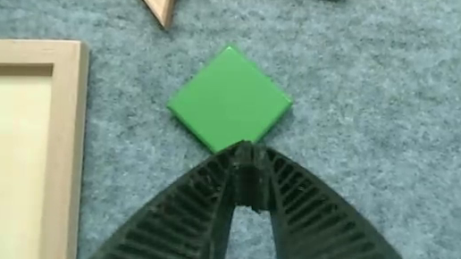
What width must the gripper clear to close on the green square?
Approximately 0.035 metres
